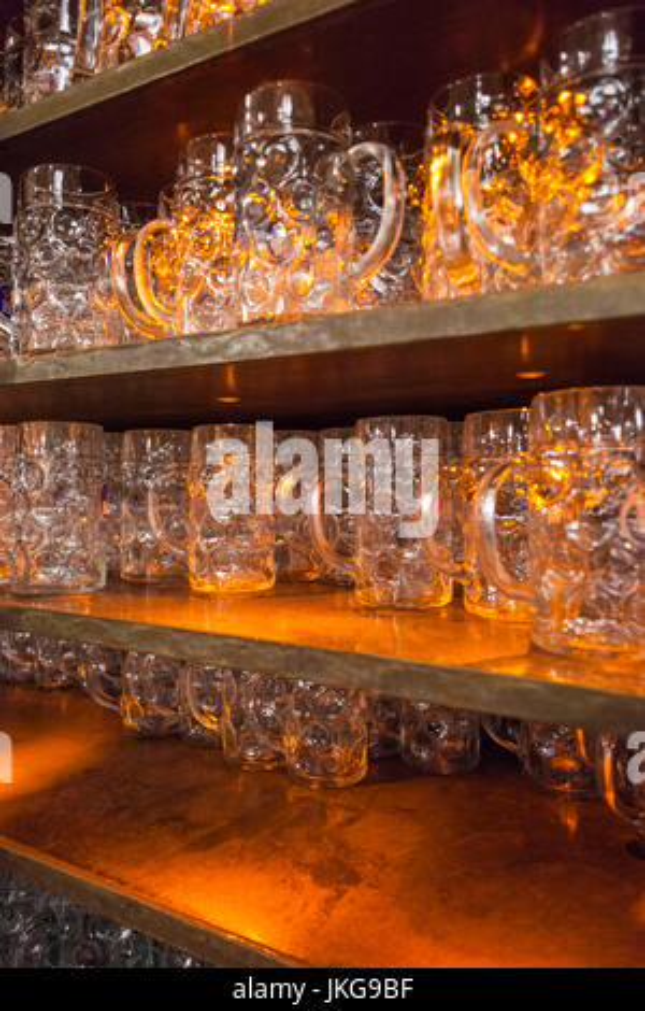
[request] the depth at the glass rim at x=274, y=127? [cm]
[reply] 103.7 centimetres
[request] What depth does the camera see the clear glass stein at x=306, y=205 at? [cm]
[reply] 103.7 centimetres
[request] The mug handle at x=478, y=207 is how far from the camera? [cm]
[reply] 93.1 centimetres
[request] Give me the depth of the spot at pixel x=306, y=710. [cm]
[reply] 122.9 centimetres
[request] From this vantage point, how far off is the spot at pixel x=321, y=222? [cm]
[reply] 103.4 centimetres
